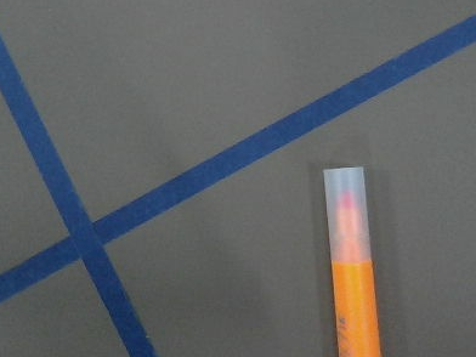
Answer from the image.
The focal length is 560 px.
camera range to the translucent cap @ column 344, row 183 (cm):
21.8
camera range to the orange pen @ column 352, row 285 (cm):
21.3
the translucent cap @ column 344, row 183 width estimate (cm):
1.4
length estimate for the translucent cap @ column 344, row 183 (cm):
3.5
